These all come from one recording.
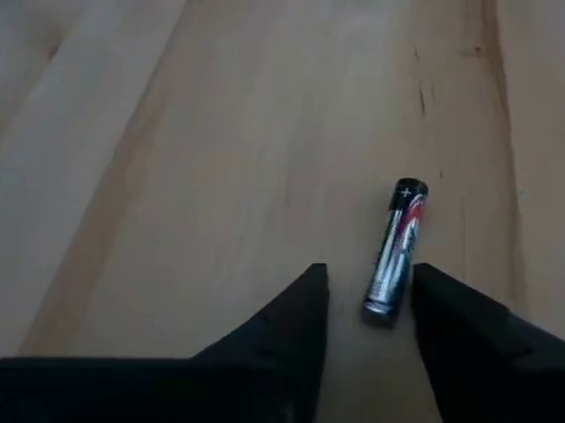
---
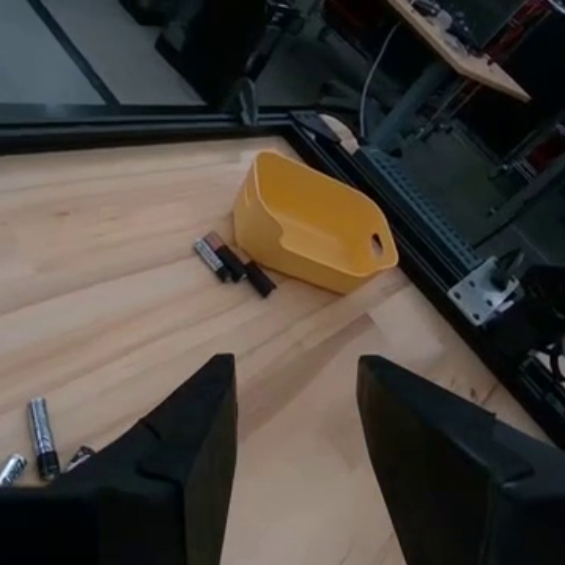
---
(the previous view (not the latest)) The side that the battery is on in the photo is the right.
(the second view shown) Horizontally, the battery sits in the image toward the left.
